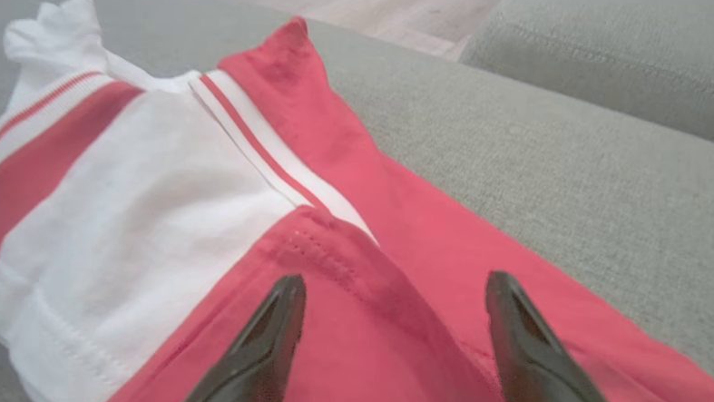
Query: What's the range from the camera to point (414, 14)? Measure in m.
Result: Depth: 1.391 metres.
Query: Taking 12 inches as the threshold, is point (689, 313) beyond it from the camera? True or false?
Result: false
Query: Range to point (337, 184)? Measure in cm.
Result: Estimated at 17.1 centimetres.
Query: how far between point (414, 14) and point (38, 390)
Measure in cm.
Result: I'd say 143.1 centimetres.
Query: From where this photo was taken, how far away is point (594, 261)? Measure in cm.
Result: About 16.3 centimetres from the camera.
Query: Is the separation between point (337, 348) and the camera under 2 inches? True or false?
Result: false
